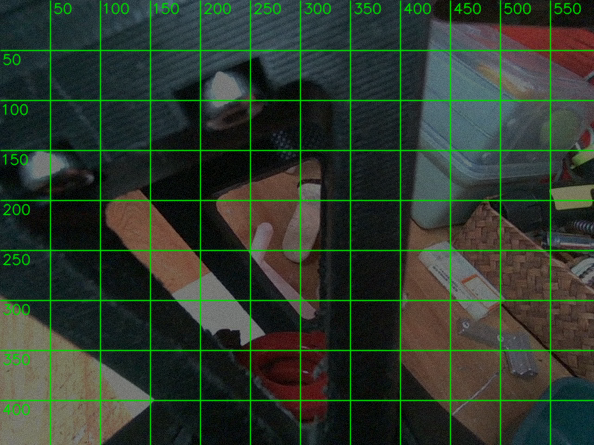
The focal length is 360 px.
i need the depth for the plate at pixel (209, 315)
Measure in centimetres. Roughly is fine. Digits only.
30
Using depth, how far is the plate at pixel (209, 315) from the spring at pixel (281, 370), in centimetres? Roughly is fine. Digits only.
22
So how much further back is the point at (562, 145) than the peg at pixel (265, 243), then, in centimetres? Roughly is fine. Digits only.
15
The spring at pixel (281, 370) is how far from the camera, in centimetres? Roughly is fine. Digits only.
9
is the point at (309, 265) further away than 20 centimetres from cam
yes
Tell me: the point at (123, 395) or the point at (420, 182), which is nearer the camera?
point at (123, 395)
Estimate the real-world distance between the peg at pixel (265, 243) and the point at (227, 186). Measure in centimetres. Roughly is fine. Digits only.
21
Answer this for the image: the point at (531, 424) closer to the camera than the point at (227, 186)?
no
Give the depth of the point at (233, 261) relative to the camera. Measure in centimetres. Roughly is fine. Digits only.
10
